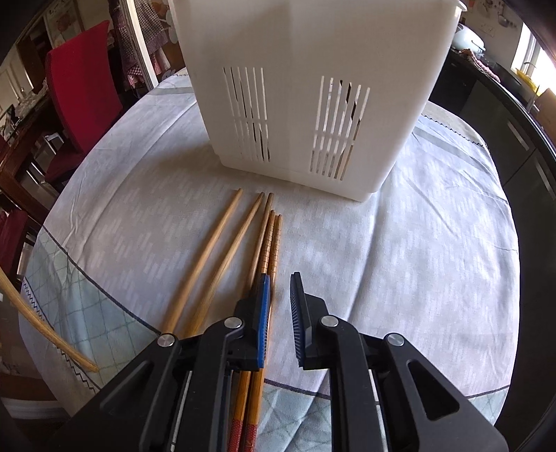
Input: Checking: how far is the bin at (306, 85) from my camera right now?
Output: Depth: 9.0 centimeters.
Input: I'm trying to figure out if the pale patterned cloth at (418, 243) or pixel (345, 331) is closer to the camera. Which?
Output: I'd say pixel (345, 331).
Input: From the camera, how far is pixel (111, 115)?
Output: The depth is 76.6 centimeters.
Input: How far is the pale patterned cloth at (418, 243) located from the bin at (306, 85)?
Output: About 13.9 centimeters apart.
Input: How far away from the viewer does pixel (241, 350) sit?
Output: Around 6.8 centimeters.
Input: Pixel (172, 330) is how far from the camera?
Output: 12.0 centimeters, roughly.
